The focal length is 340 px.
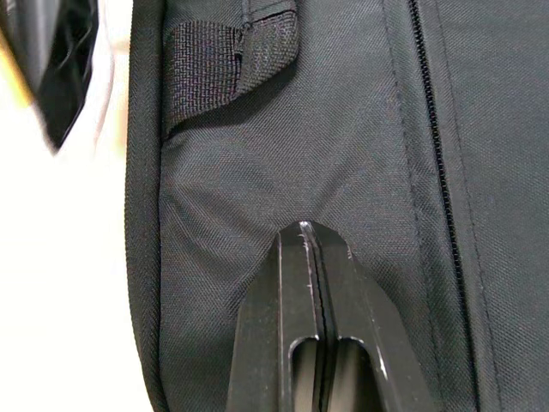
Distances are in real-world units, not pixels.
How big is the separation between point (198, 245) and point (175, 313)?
0.021 meters

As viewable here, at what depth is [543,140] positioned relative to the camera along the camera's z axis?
10.7 cm

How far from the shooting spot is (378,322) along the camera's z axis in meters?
0.061

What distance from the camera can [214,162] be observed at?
108 mm

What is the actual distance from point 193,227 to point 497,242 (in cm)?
8.8

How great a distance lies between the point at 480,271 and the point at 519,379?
27 millimetres

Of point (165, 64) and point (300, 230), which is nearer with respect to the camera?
point (300, 230)

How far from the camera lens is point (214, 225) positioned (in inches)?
4.08

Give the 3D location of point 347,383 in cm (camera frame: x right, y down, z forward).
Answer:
(1.3, 3.3, 6.1)

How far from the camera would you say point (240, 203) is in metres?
0.105

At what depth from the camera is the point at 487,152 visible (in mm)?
100

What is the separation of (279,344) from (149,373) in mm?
58

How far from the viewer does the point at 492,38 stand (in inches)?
4.49

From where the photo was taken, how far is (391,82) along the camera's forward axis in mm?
112

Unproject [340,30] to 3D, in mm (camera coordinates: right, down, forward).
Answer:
(23, -61, 116)

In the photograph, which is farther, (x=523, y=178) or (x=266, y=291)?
(x=523, y=178)

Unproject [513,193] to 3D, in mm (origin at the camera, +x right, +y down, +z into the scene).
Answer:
(71, -3, 98)

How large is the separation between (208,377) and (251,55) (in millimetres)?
102

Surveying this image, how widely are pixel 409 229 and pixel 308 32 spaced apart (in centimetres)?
7.6

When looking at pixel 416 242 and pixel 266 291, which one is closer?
pixel 266 291

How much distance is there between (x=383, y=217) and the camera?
0.097 m
